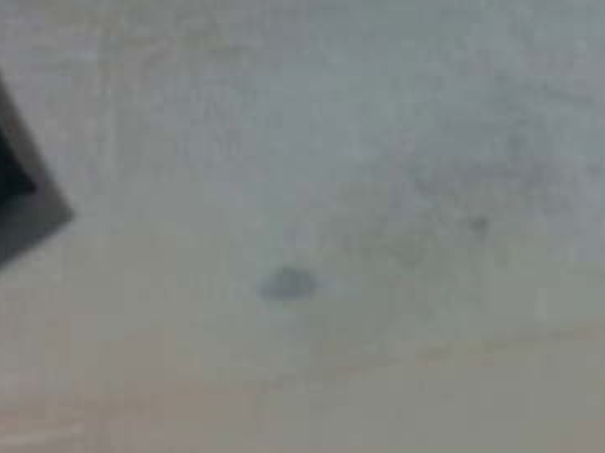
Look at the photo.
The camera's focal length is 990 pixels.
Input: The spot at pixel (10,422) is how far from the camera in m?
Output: 0.438 m
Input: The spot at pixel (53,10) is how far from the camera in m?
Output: 0.650 m
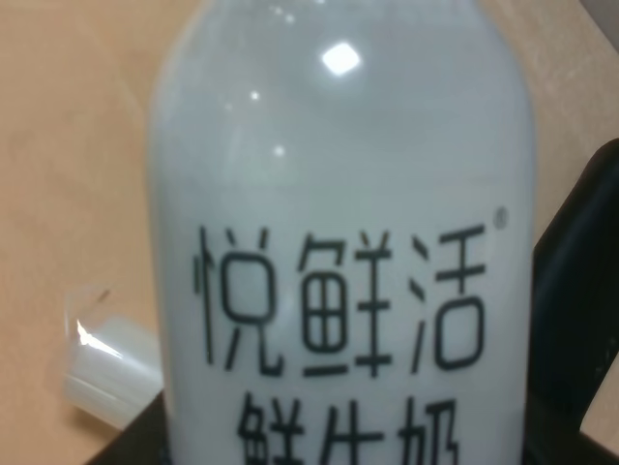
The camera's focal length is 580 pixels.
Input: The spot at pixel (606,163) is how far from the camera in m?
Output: 0.359 m
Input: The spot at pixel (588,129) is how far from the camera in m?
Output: 0.401 m
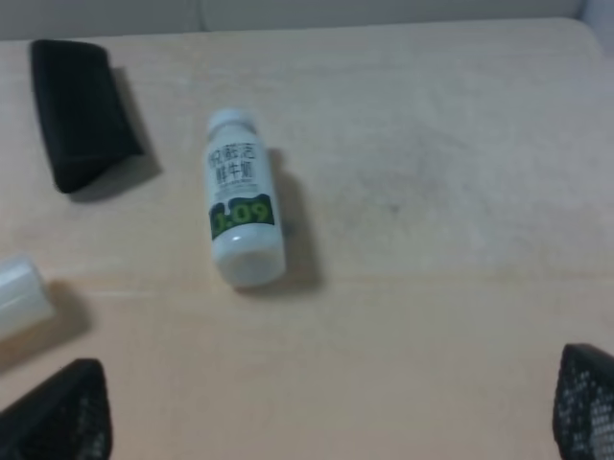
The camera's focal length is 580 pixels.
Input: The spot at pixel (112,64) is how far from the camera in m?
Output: 0.619 m
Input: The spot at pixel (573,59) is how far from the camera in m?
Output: 0.606 m
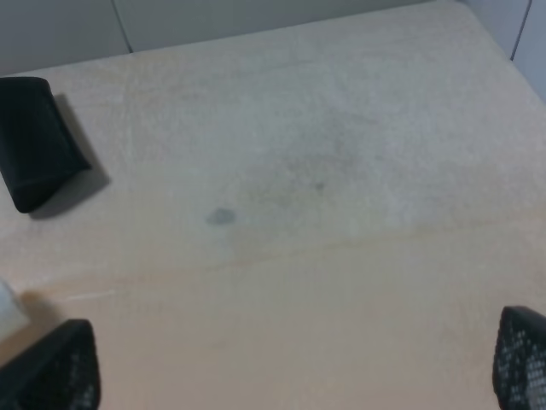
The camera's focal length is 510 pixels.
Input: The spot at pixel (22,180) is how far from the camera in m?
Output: 0.460 m
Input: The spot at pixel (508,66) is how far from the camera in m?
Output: 0.574 m
